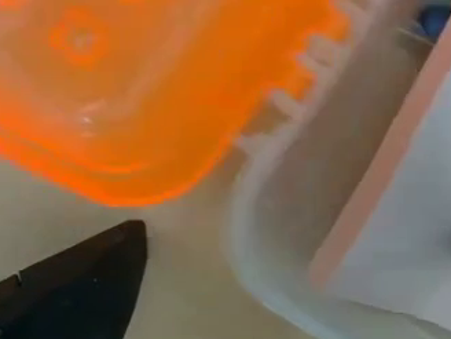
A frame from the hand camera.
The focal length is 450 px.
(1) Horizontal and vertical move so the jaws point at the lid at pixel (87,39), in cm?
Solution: Approximately 5.4 centimetres to the left and 4.8 centimetres up.
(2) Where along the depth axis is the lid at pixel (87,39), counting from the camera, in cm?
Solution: Its depth is about 10.9 centimetres.
